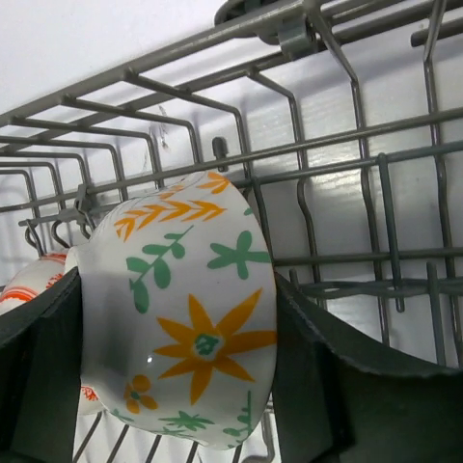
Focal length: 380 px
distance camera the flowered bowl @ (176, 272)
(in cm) ~11.1 cm
